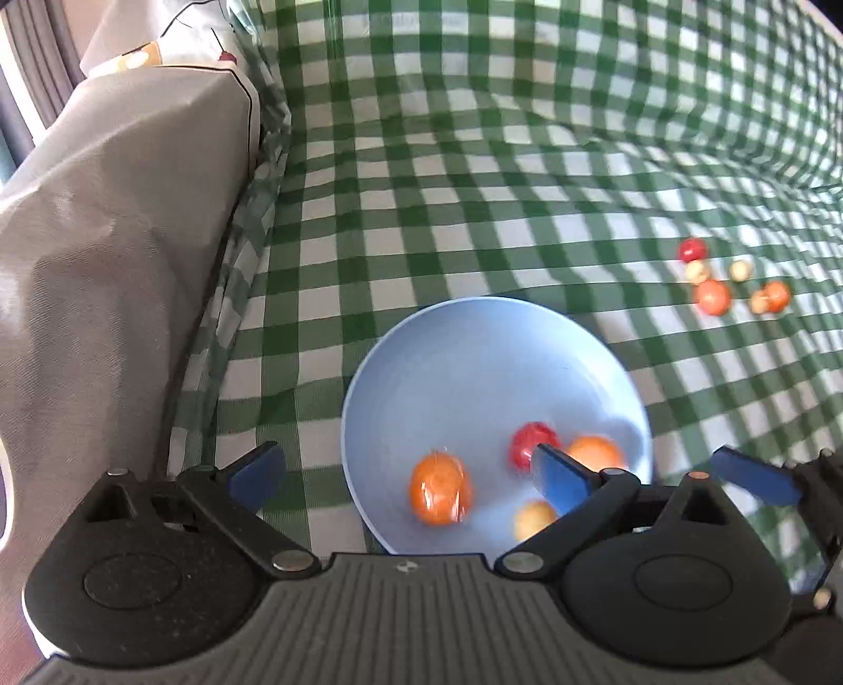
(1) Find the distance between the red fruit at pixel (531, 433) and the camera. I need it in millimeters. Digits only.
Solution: 221
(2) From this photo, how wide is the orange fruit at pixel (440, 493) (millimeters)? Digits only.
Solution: 35
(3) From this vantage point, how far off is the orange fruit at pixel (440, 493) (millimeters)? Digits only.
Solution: 202
